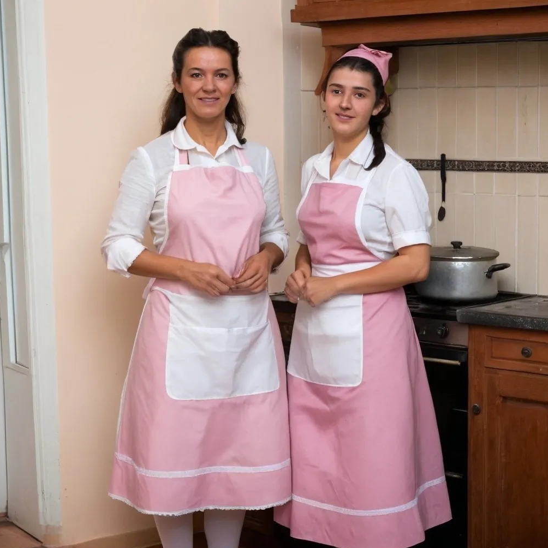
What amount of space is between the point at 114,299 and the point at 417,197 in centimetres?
117

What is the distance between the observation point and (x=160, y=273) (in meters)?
2.27

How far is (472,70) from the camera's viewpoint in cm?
307

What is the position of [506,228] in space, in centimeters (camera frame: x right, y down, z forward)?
(78, -15, 305)

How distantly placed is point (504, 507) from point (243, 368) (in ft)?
2.95

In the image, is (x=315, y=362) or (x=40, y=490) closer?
(x=315, y=362)

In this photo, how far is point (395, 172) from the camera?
2227mm

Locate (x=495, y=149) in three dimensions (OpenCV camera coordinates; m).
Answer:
(0.75, -0.42, 3.05)

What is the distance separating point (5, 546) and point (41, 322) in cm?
74

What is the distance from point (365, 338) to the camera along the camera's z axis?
7.40 feet

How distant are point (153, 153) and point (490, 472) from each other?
4.33ft

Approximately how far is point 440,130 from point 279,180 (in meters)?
0.61

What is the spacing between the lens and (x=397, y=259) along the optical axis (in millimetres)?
2215

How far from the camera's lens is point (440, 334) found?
8.75ft

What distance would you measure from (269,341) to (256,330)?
6 centimetres

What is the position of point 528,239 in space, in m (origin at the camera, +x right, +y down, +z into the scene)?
(0.85, -0.12, 3.01)

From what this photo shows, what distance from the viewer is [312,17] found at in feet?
9.53

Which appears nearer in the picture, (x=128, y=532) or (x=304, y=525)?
(x=304, y=525)

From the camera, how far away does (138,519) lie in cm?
307

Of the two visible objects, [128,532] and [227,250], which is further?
[128,532]

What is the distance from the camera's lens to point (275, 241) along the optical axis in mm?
2512
